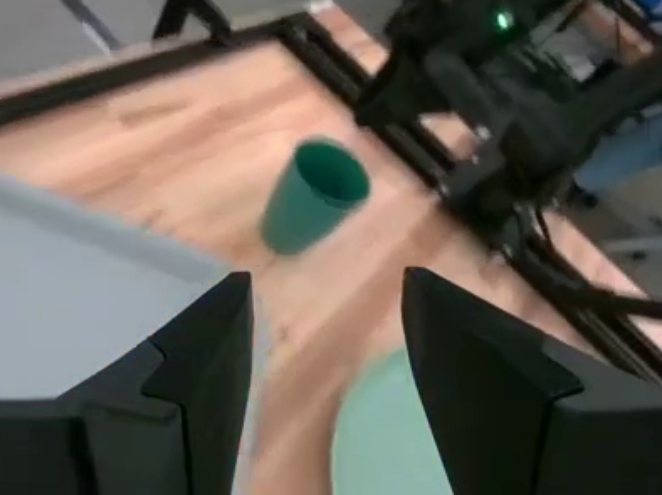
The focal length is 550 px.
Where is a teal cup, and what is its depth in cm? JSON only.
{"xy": [294, 203], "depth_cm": 47.6}
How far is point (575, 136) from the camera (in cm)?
58.6
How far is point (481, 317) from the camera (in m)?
0.081
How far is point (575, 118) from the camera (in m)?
0.591
